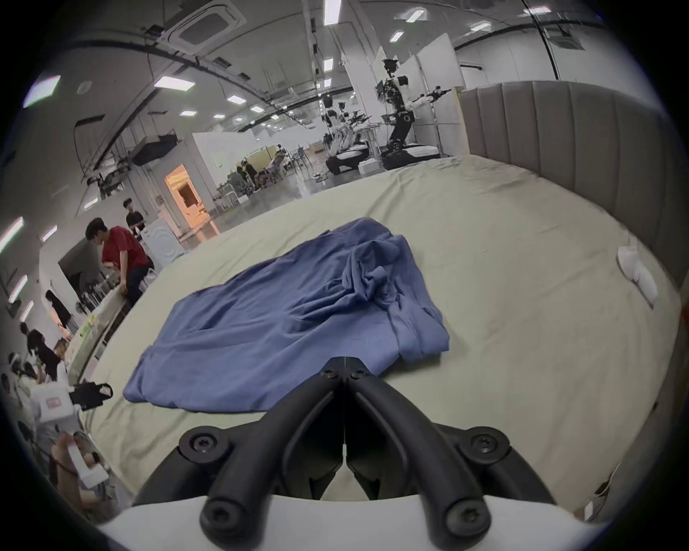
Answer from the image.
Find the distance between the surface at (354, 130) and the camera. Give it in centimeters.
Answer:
305.0 centimeters
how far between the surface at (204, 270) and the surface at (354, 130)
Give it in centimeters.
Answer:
360.8 centimeters
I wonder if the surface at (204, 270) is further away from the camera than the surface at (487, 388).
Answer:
Yes
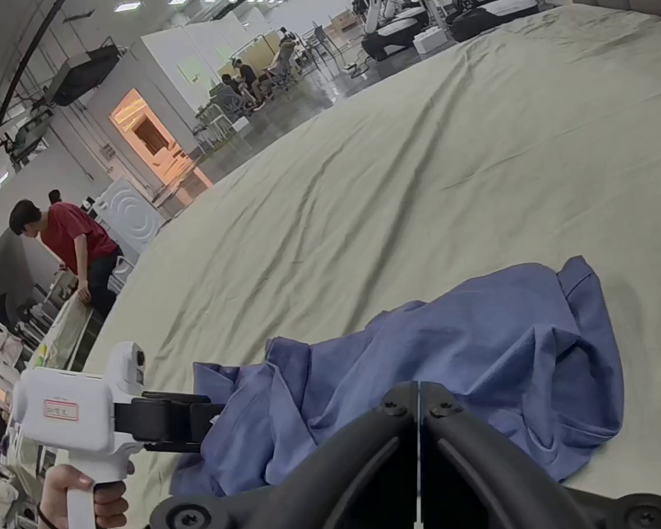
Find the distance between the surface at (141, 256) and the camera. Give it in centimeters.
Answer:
133.6 centimeters
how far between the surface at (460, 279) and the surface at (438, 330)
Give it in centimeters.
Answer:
9.9 centimeters
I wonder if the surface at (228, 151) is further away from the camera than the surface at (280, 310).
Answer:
Yes
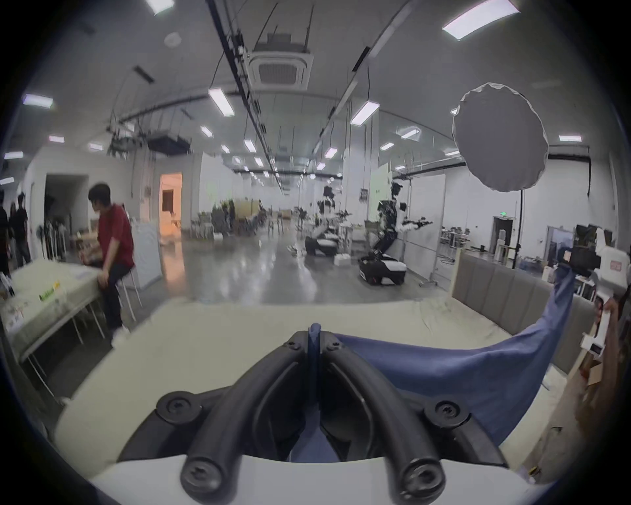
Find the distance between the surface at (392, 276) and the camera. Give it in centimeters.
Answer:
261.3 centimeters
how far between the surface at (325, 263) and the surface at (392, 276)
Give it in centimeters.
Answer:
147.9 centimeters
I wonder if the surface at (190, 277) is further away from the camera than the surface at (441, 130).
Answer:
No
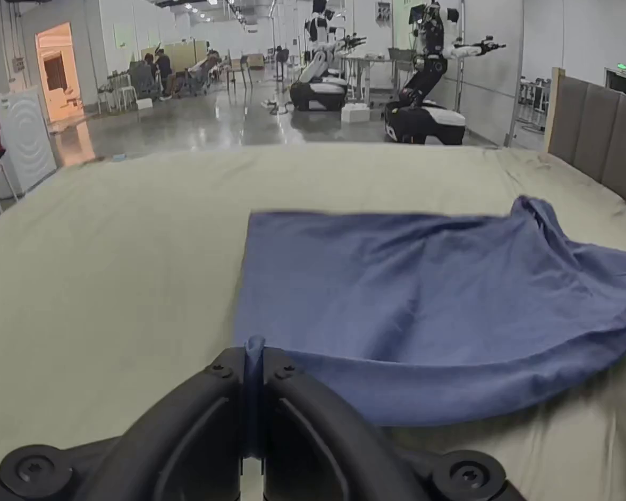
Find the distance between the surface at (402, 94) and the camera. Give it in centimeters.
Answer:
240.3 centimeters
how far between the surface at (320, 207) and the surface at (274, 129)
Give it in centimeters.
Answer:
270.7 centimeters
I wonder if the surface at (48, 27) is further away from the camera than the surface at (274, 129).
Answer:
Yes
